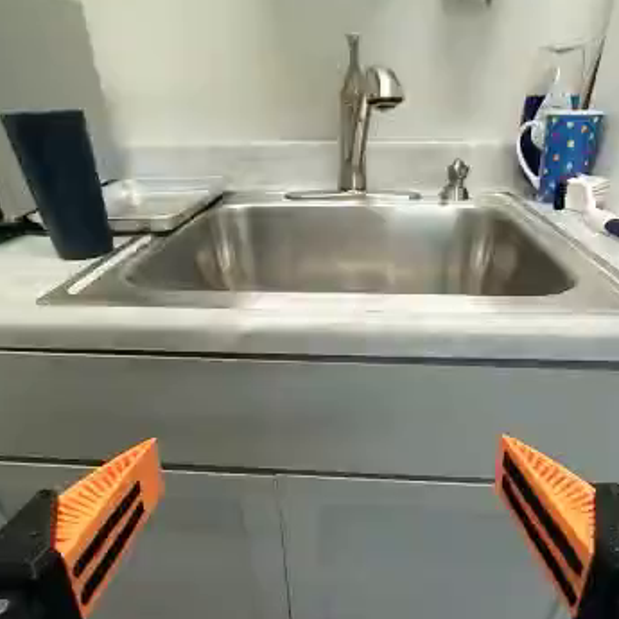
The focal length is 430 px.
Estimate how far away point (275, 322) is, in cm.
41.2
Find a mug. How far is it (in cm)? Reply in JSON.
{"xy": [573, 131], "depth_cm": 68.9}
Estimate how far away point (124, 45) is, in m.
0.817
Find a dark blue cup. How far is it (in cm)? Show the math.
Position in the image: (51, 140)
Edge pixels: (33, 191), (96, 170)
Size in pixels = sqrt((96 - 33)^2 + (191 - 170)^2) = 66 px
Actual size: about 7.6 cm
Depth = focal length * actual size / size in pixels = 430 * 7.6 / 66 = 49.5 cm
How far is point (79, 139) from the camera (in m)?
0.500
